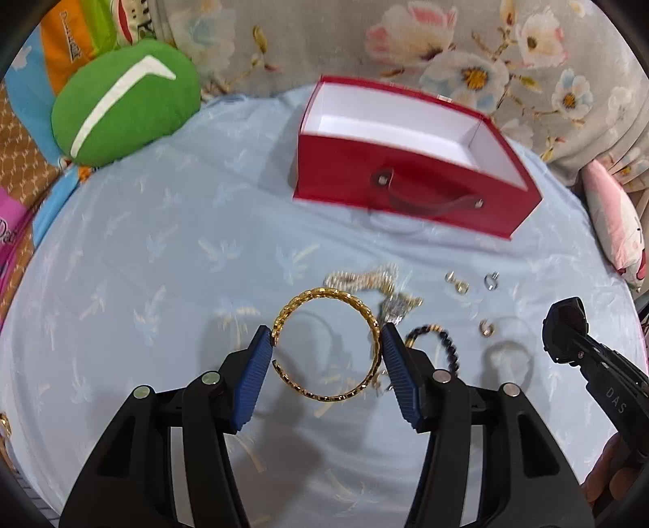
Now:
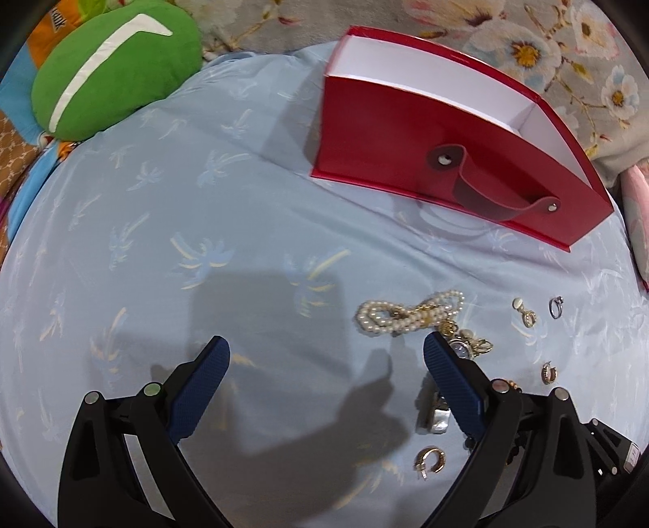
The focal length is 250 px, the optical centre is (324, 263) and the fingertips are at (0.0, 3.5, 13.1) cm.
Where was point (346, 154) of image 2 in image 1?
[316, 182]
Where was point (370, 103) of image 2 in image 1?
[328, 149]
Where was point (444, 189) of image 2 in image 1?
[384, 200]
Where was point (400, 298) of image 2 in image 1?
[352, 269]
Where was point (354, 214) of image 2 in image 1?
[322, 222]
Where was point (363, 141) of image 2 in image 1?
[326, 173]
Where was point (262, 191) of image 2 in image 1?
[260, 210]
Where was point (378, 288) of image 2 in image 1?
[337, 265]
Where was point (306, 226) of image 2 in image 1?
[290, 231]
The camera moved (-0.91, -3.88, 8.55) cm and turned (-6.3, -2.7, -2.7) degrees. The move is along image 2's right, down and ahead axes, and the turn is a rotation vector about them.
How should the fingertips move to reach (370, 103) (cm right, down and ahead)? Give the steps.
Same point in image 1: (328, 149)
Lens distortion: too large to triangulate
Depth ≈ 13.6 cm
Right of the camera ≈ 3.0 cm
Down from the camera ≈ -10.3 cm
From the fingertips = (right, down, depth) - fingertips = (3.0, -10.3, 13.6) - (0.0, 3.5, 13.1) = (3.0, -13.8, 0.5) cm
Between the fingers? no
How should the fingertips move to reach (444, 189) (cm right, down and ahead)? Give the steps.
Same point in image 1: (384, 200)
Lens distortion: too large to triangulate
Depth ≈ 18.9 cm
Right of the camera ≈ 10.3 cm
Down from the camera ≈ -6.3 cm
From the fingertips = (right, down, depth) - fingertips = (10.3, -6.3, 18.9) - (0.0, 3.5, 13.1) = (10.3, -9.8, 5.8) cm
Between the fingers? no
